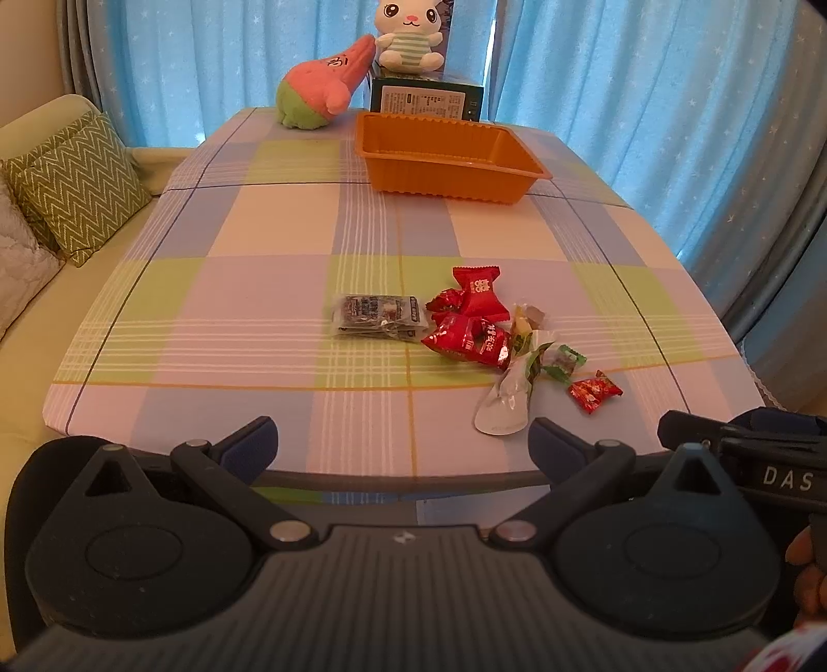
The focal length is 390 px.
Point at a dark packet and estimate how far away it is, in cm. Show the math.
Location: (380, 317)
Opposite edges: (339, 315), (424, 317)
Span in the image = √((424 - 339)² + (317 - 315)²) = 85 px
True span ≈ 7.5 cm
Distance = focal length · true span / span in the image = 390 · 7.5 / 85 = 34.4 cm
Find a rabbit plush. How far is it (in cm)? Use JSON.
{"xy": [408, 36], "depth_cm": 54.9}
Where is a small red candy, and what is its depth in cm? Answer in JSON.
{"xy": [594, 390], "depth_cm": 30.9}
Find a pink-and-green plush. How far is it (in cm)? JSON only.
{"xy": [321, 87], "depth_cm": 61.9}
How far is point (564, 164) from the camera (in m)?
0.711
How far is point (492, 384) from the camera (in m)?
0.326
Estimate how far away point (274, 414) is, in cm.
28.3
